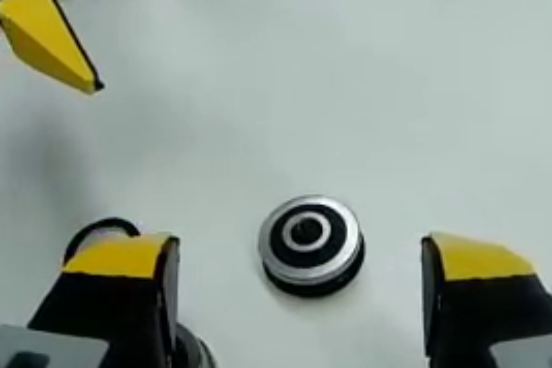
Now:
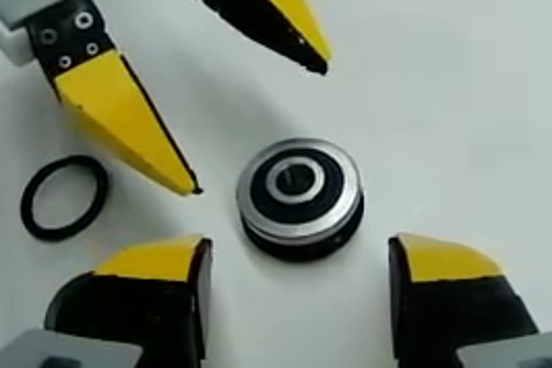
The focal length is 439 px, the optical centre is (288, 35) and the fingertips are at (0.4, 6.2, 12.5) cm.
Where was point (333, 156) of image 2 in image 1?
[337, 209]
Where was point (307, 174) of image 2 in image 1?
[315, 226]
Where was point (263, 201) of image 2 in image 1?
[280, 250]
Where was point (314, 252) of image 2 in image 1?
[325, 289]
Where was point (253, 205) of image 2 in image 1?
[272, 253]
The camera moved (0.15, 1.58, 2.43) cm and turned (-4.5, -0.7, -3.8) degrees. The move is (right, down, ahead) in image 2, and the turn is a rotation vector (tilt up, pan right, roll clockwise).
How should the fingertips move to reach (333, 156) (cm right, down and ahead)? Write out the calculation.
Match in image 1: (337, 209)
Lens distortion: too large to triangulate
Estimated depth ≈ 14.2 cm
Right of the camera = (x - centre x) · depth / focal length = (333 - 288) · 14.2 / 439 = 1.5 cm
Down from the camera = (y - centre y) · depth / focal length = (156 - 35) · 14.2 / 439 = 3.9 cm
Offset = (right, down, depth) - fingertips = (1.5, 3.9, 14.2) - (0.4, 6.2, 12.5) = (1.1, -2.3, 1.7) cm
Is that point where the fingertips would close? no
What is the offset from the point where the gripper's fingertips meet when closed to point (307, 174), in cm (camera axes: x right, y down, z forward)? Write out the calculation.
Match in image 1: (315, 226)
Lens distortion: too large to triangulate
Estimated depth ≈ 13.7 cm
Right of the camera ≈ 0.6 cm
Down from the camera ≈ 4.5 cm
Offset = (right, down, depth) - fingertips = (0.6, 4.5, 13.7) - (0.4, 6.2, 12.5) = (0.2, -1.7, 1.2) cm
Is that point where the fingertips would close? maybe
